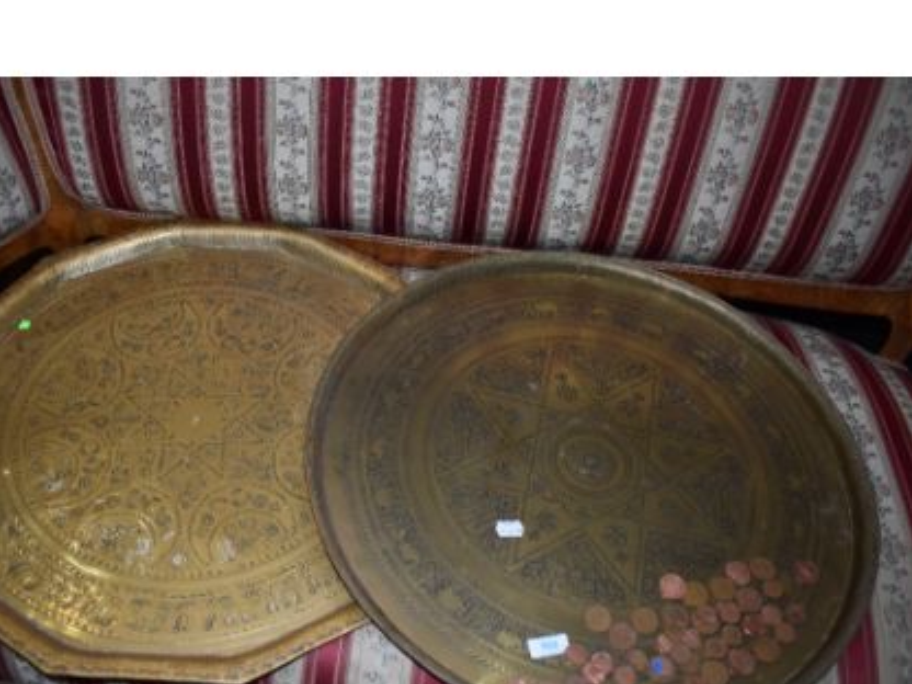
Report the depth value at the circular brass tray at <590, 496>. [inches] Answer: The circular brass tray at <590, 496> sits about 41.9 inches away.
